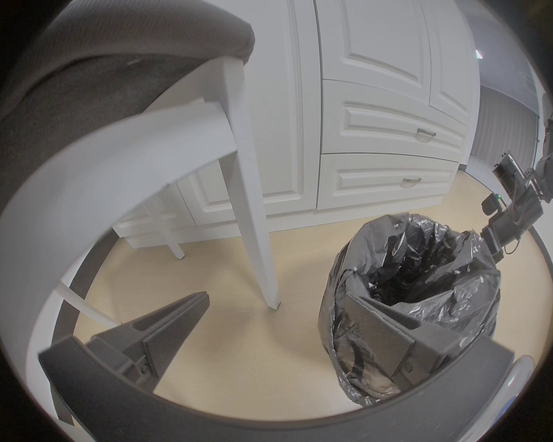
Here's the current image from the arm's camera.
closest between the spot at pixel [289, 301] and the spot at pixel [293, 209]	The spot at pixel [289, 301].
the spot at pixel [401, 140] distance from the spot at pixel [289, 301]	57 cm.
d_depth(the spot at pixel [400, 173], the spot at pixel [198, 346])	16 cm.
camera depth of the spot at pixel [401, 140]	34 cm.
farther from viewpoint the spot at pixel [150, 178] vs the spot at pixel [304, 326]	The spot at pixel [304, 326].
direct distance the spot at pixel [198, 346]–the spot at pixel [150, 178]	39 cm.
